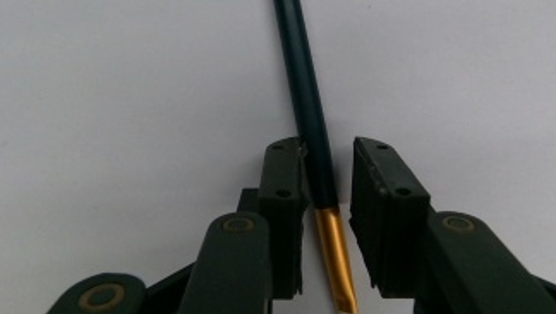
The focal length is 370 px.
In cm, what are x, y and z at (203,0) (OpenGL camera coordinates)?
(-2.0, 4.2, -10.3)

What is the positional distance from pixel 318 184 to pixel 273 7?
50 millimetres

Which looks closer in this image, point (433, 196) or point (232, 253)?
point (232, 253)

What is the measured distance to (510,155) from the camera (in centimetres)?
11.4

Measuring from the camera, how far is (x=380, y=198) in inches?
2.85

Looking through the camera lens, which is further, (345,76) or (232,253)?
(345,76)

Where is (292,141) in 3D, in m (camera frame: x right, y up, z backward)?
(0.004, 0.004, -0.102)

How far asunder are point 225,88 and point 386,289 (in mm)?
67

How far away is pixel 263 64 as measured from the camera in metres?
0.106

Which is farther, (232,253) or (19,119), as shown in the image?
(19,119)

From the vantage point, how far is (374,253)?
7.6 centimetres

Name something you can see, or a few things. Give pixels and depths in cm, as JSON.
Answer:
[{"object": "thin paintbrush", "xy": [308, 93], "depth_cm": 10.4}]

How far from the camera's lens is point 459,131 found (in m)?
0.112

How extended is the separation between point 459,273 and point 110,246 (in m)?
0.096

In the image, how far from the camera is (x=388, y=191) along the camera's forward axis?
0.071 meters

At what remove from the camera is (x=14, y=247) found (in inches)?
4.34

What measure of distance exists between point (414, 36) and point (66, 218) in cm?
11.3

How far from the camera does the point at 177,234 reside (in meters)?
0.112
